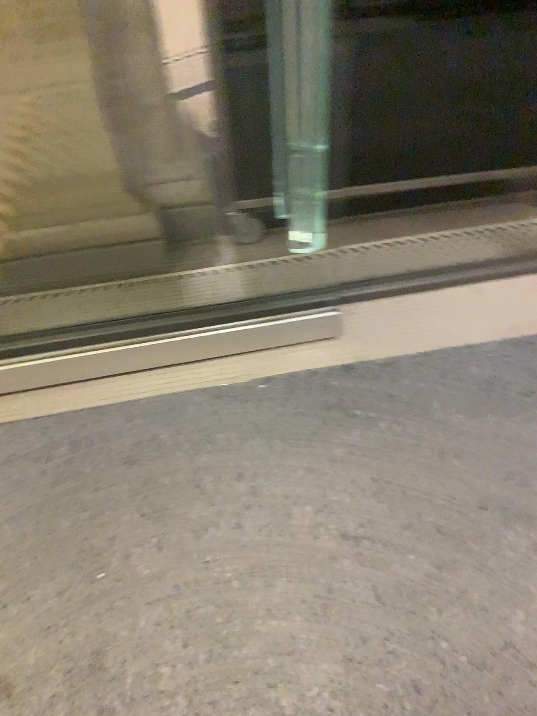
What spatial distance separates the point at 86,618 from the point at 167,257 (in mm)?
1273

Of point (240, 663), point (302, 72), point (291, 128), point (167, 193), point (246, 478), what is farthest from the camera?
point (167, 193)

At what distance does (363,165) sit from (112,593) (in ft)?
5.14

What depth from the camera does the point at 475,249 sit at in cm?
219

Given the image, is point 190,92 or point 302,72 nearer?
point 302,72

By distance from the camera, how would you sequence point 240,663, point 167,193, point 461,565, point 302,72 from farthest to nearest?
1. point 167,193
2. point 302,72
3. point 461,565
4. point 240,663

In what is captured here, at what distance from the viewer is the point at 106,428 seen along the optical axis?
166 cm

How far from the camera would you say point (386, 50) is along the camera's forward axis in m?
1.81

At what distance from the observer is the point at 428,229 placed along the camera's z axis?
2270mm

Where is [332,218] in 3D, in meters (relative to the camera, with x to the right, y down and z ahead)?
(0.26, -0.52, 2.34)

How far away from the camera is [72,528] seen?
1452 millimetres

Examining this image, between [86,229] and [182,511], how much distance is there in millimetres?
1095

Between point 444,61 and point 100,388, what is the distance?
4.79 feet

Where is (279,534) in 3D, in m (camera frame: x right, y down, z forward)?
(0.03, 0.44, 1.42)

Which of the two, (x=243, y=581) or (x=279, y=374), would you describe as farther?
(x=279, y=374)

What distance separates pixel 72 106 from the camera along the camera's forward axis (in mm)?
1813

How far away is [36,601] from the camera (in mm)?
1336

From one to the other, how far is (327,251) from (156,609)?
1.40 metres

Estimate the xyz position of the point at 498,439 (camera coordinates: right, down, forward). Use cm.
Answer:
(61, 24, 157)

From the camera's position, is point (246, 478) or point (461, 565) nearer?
point (461, 565)

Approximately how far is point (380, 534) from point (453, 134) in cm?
137

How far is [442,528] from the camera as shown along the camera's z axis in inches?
55.3

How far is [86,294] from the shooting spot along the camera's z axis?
212 centimetres
